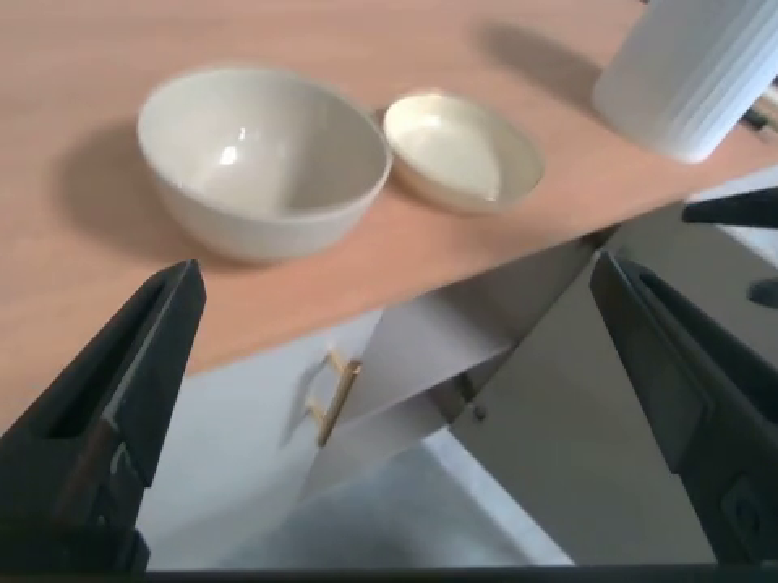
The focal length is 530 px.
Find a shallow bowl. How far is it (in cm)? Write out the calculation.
Position in the image: (462, 149)
Opposite edges: (383, 122), (533, 187)
Size in pixels = √((533 − 383)² + (187 − 122)²) = 163 px
Real size ≈ 12.0 cm
Distance from the camera = focal length × real size / size in pixels = 530 × 12.0 / 163 = 39.0 cm
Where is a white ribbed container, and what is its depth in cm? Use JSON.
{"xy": [710, 65], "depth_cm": 41.4}
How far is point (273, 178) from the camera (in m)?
0.319
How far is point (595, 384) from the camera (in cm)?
61.9
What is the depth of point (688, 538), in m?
0.618
